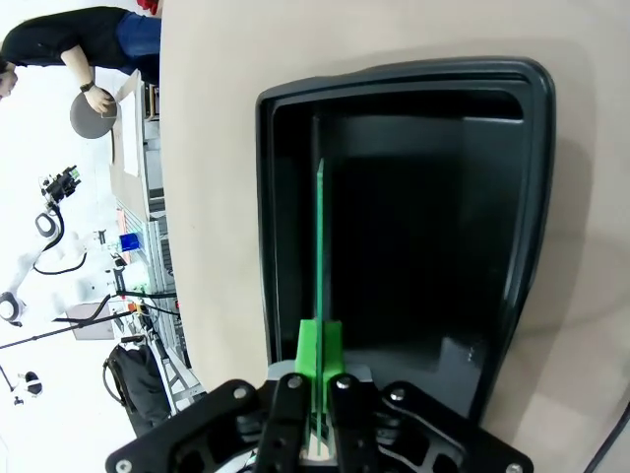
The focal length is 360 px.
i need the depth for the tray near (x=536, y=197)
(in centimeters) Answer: 7.8
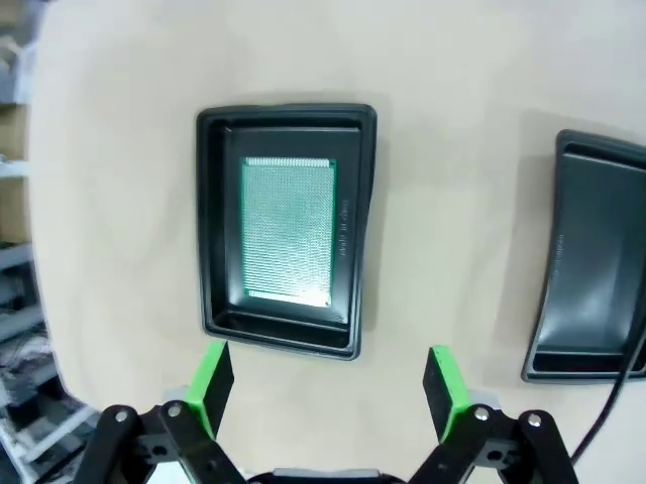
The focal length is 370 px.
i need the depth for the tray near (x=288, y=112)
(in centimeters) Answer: 24.6
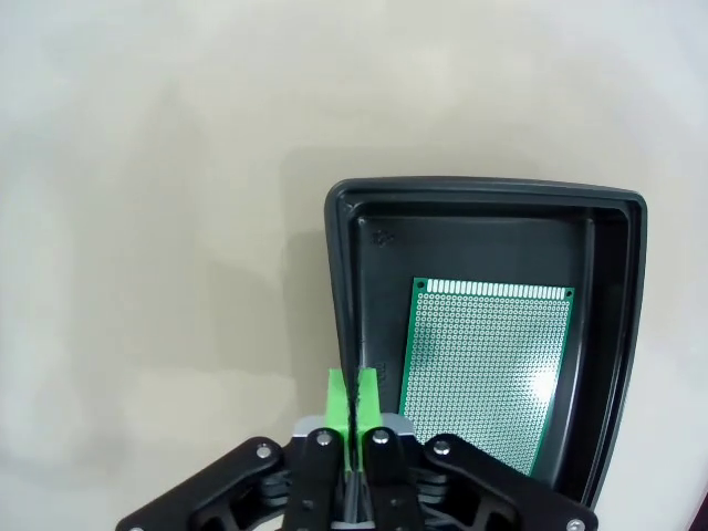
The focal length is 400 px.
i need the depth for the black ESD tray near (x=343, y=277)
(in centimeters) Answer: 12.6
